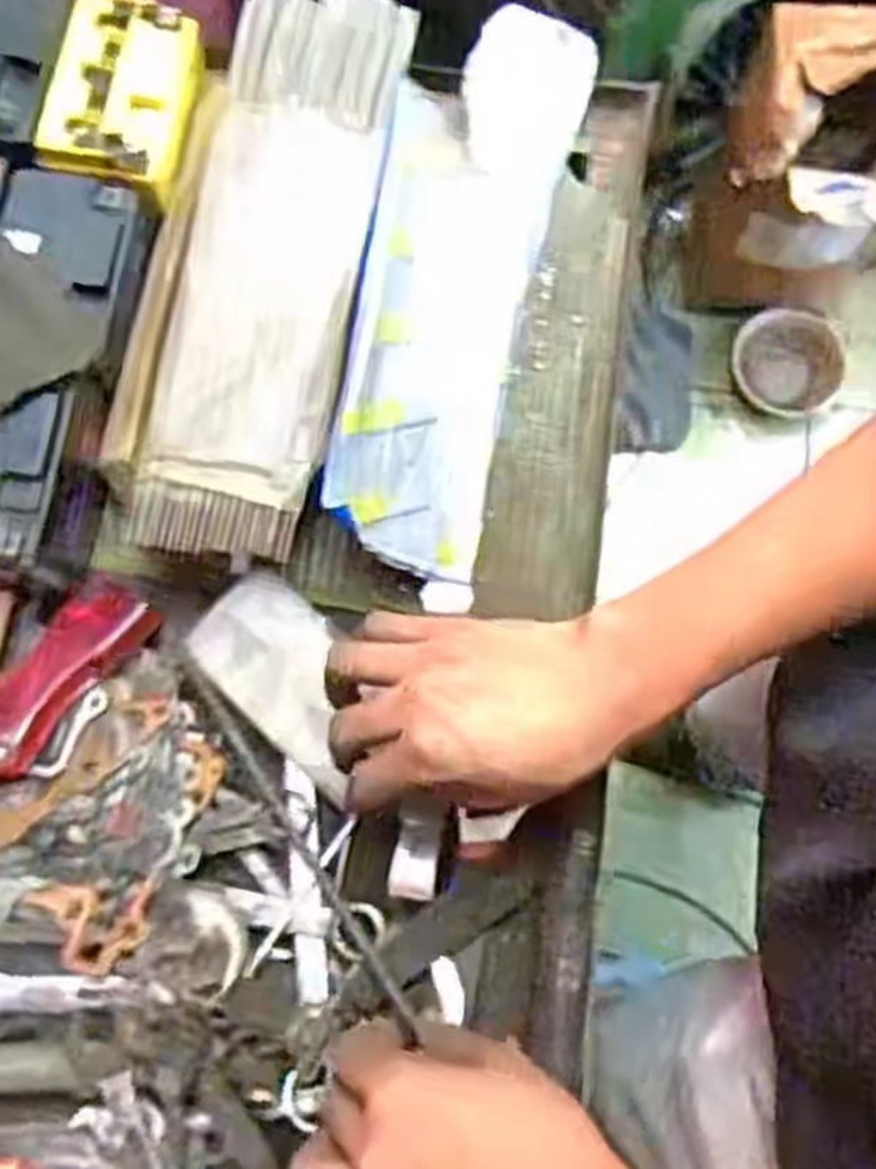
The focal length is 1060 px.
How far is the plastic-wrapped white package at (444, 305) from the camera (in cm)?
62.5
